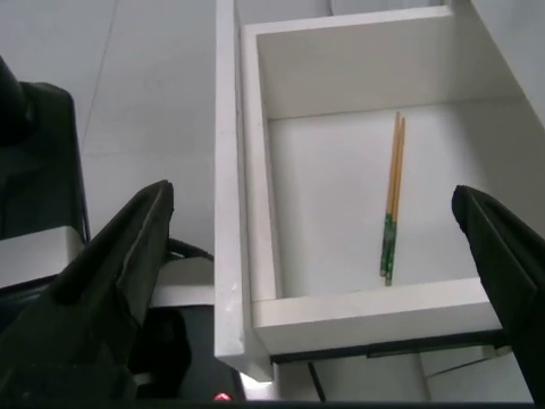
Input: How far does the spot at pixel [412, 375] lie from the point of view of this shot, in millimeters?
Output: 692 millimeters
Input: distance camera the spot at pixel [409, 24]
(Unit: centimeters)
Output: 39.7 centimeters
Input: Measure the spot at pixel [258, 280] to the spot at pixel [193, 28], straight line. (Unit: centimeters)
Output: 126.8 centimeters
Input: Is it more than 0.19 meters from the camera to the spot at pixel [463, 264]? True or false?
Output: true
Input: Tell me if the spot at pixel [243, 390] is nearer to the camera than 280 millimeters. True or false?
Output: false
